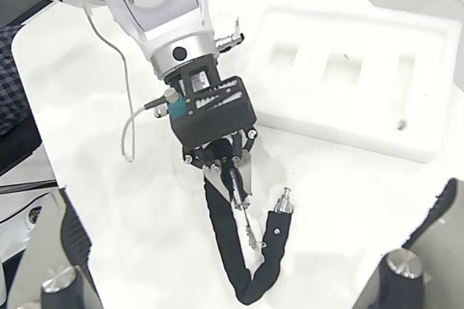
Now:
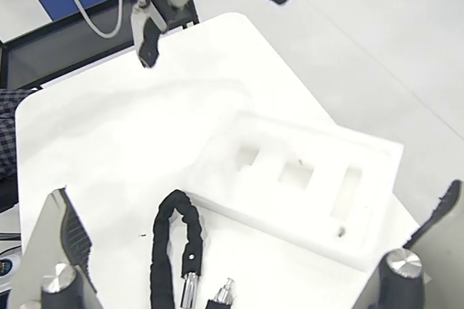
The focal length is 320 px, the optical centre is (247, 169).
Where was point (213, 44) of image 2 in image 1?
out of view
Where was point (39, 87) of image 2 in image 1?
[25, 21]
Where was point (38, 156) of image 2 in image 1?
[50, 92]
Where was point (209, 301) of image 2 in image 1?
[269, 213]
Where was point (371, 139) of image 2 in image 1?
[424, 19]
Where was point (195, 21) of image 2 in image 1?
out of view
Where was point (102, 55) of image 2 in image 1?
out of view
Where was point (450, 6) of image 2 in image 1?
out of view
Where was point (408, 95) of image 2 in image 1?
out of view
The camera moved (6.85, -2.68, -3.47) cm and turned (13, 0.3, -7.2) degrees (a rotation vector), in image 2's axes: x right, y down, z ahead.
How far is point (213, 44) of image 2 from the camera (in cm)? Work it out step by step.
In image 1: out of view, so can't triangulate
Depth ≈ 74.8 cm
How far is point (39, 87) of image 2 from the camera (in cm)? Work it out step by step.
In image 1: (25, 21)
Lens distortion: too large to triangulate
Depth ≈ 110.8 cm
